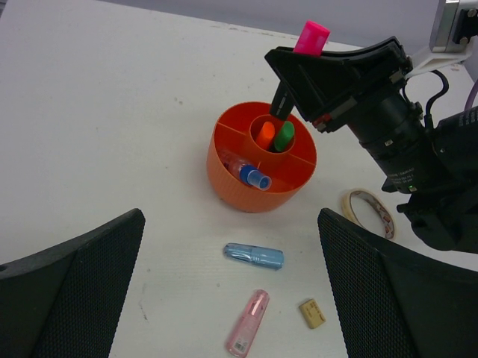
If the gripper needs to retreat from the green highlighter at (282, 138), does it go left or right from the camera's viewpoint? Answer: Left
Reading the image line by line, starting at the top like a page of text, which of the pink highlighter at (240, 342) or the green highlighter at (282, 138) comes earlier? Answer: The green highlighter
